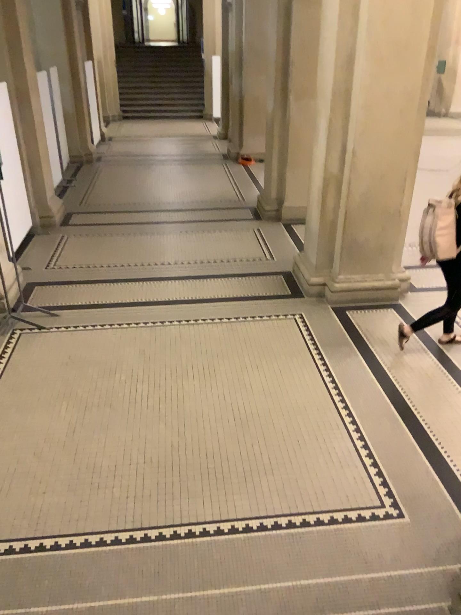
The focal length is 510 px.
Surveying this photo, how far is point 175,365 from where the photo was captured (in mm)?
4203

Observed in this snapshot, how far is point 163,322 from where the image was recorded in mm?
4770

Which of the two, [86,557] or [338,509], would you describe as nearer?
[86,557]

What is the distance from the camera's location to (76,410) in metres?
3.70

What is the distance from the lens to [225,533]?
2.78 metres

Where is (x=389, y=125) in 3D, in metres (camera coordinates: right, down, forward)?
(1.41, -1.56, 4.53)

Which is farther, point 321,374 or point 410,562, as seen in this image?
point 321,374

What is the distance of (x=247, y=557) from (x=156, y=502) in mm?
627

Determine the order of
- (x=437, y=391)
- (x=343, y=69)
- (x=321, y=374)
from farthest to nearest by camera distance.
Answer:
1. (x=343, y=69)
2. (x=321, y=374)
3. (x=437, y=391)

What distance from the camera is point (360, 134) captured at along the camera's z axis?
4.59 metres

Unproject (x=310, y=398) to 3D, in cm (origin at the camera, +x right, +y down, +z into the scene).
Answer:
(60, 73, 381)

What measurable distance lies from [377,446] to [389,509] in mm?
502

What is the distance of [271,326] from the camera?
476 centimetres

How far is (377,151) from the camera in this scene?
4.64 m

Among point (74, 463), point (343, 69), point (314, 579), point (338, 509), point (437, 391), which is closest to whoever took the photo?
point (314, 579)

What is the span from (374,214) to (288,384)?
1997mm

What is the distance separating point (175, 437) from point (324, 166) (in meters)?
2.85

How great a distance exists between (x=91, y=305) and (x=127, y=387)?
127 cm

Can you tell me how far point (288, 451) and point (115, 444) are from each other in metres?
1.14

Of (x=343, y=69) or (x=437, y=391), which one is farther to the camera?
(x=343, y=69)

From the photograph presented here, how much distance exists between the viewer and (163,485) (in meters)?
3.06

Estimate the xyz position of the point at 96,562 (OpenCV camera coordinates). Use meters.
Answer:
(-0.68, 1.34, 2.61)

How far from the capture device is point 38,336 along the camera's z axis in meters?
4.55
